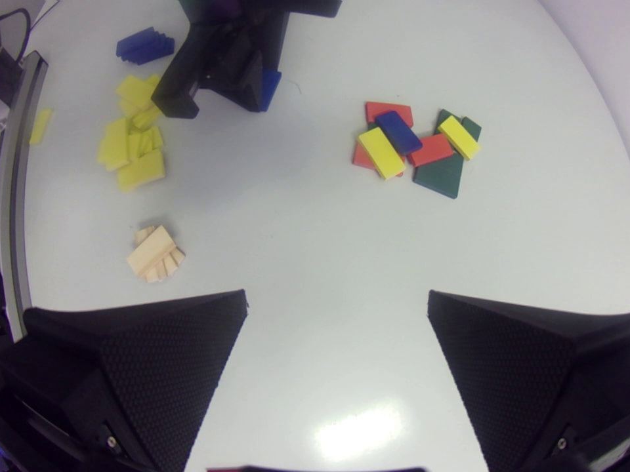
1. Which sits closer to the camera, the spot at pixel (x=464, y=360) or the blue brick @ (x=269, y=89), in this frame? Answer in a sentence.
Between the spot at pixel (x=464, y=360) and the blue brick @ (x=269, y=89), the lens is nearest to the spot at pixel (x=464, y=360).
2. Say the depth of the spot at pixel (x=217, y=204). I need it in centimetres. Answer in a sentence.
Seen from the camera, the spot at pixel (x=217, y=204) lies at a depth of 22.3 cm.
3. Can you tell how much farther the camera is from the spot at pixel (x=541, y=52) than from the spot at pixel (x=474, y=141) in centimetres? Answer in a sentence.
The spot at pixel (x=541, y=52) sits deeper in the scene than the spot at pixel (x=474, y=141), by 6.1 cm.
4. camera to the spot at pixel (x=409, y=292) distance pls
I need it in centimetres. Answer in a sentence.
The image puts the spot at pixel (x=409, y=292) at a depth of 22.5 cm.
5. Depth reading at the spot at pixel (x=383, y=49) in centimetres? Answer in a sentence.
The camera sees the spot at pixel (x=383, y=49) at a depth of 26.1 cm.
